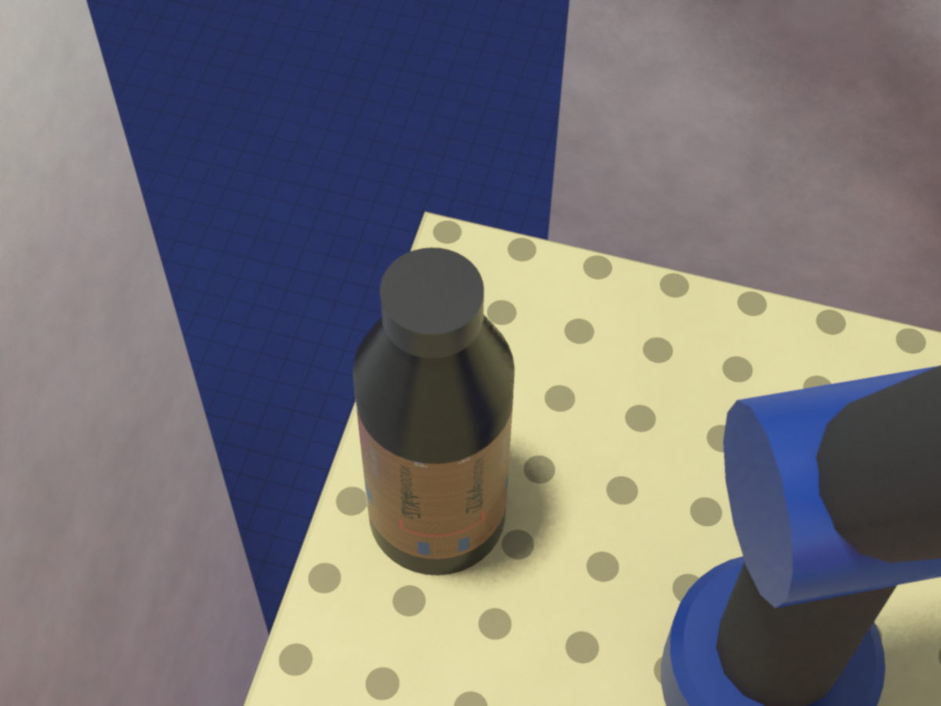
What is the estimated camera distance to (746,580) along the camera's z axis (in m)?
0.453

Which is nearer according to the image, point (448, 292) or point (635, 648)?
point (448, 292)

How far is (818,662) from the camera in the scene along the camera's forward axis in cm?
45.6

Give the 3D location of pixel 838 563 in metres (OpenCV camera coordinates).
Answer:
(0.090, 0.052, 0.376)

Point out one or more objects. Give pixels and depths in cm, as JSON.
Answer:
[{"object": "bottle", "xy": [434, 415], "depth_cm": 45.9}]

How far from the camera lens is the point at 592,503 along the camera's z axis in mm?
569

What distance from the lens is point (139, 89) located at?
6.103 feet

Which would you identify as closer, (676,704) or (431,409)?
(431,409)

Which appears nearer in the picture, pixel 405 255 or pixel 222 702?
pixel 405 255

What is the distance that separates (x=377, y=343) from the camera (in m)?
0.460

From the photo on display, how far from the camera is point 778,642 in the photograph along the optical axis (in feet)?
1.480

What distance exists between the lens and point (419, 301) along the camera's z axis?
1.436 feet

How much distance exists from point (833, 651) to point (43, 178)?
1.150 ft

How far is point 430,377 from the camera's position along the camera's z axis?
45.1cm

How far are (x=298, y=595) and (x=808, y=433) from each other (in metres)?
0.235

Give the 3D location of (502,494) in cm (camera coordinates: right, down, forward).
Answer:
(1.1, 4.9, 53.0)

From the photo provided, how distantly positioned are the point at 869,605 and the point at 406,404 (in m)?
0.144

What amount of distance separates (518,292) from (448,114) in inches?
49.42
